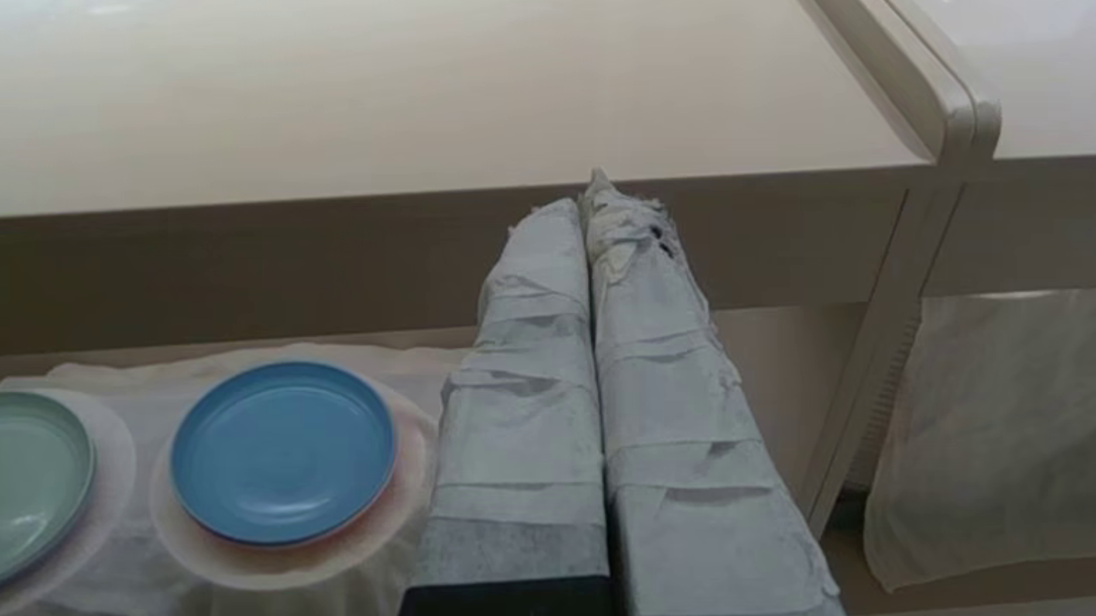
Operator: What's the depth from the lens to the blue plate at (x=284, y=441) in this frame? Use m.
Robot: 0.812 meters.
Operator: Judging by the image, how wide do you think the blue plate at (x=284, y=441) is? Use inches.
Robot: Somewhere near 7.6 inches.
